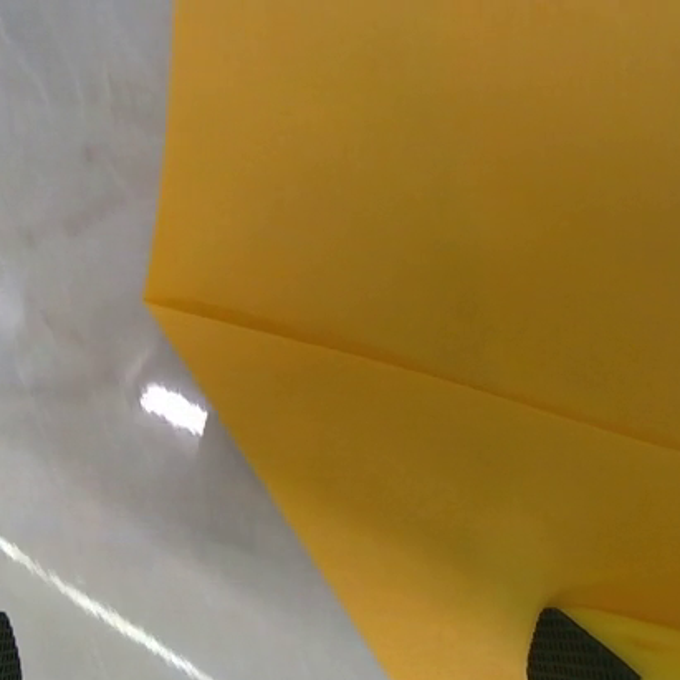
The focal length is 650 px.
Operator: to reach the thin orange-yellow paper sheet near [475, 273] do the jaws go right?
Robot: yes
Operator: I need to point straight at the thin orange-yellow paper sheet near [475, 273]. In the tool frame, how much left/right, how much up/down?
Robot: To center the thin orange-yellow paper sheet near [475, 273] on the tool axis, the gripper moves 26 millimeters right and 50 millimeters up.
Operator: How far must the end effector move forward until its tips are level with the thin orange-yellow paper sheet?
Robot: The along-axis distance from the fingertips to the thin orange-yellow paper sheet works out to 16 millimeters.
